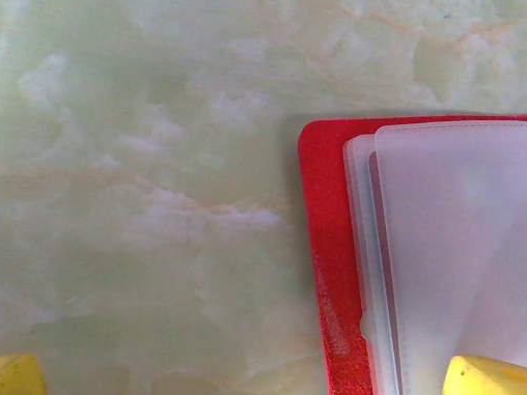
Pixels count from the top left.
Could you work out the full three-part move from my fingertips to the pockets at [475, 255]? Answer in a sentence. The fingertips will meet the pockets at [475, 255] after a gripper-frame move of 61 mm to the right, 14 mm up and 21 mm forward.
